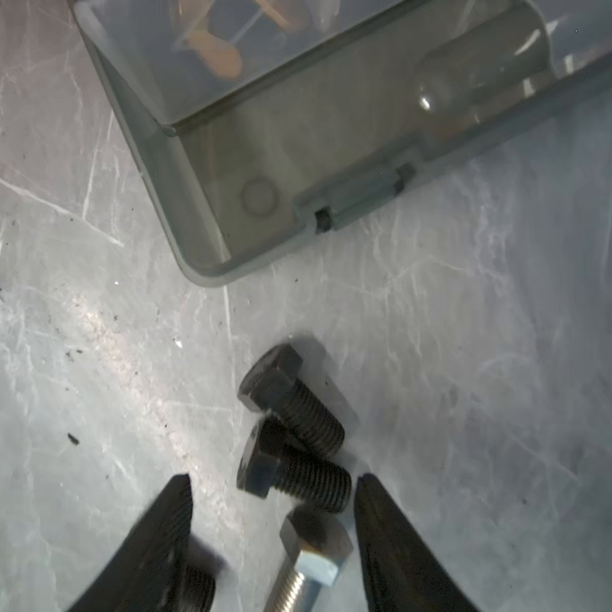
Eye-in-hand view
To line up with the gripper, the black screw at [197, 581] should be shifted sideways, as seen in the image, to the right.
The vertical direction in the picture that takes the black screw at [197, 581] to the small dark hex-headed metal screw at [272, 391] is up.
